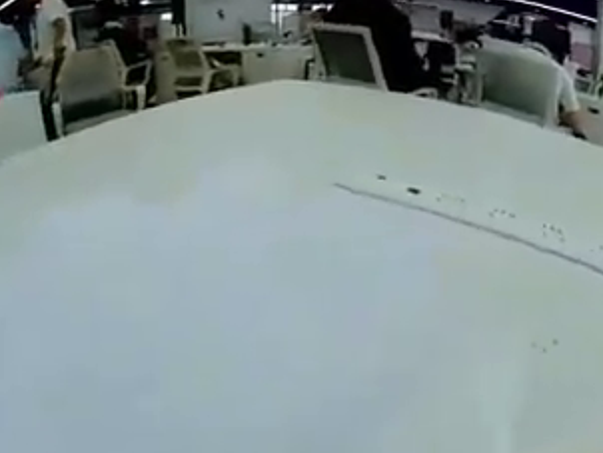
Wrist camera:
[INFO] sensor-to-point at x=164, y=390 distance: 14.3 centimeters
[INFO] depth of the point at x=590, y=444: 11.7 centimeters
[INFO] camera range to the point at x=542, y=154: 50.1 centimeters
